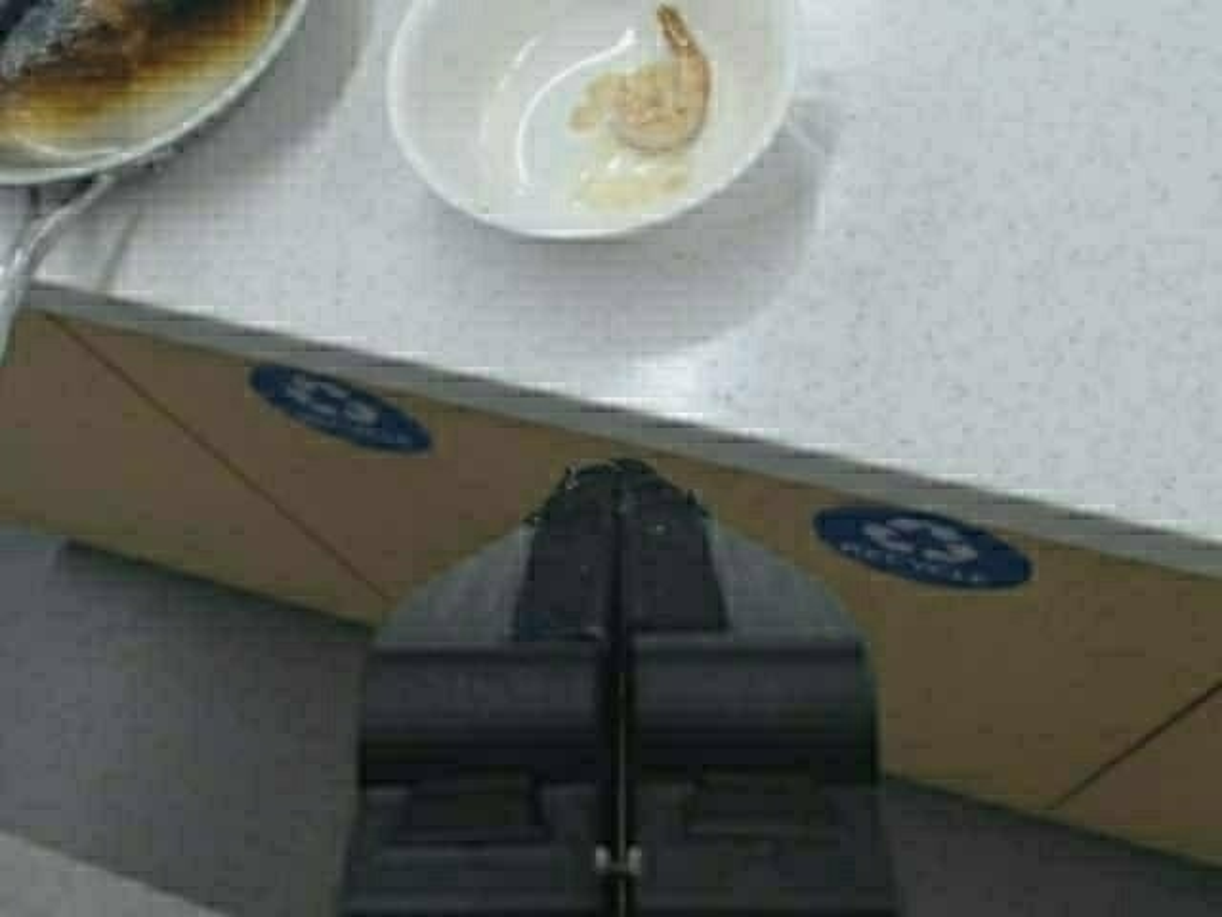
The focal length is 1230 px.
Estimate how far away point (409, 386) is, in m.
0.456
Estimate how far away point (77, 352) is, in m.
0.605
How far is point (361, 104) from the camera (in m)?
0.471
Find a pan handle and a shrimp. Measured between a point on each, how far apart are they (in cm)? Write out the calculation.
Pan handle: pixel (52, 205), depth ≈ 46.7 cm
Shrimp: pixel (659, 109), depth ≈ 43.5 cm
Difference in the image plane ≈ 23.4 cm
Depth difference = 46.7 - 43.5 = 3.2 cm
Distance = sqrt(difference in the image plane^2 + depth difference^2) = sqrt(23.4^2 + 3.2^2) = 23.6 cm
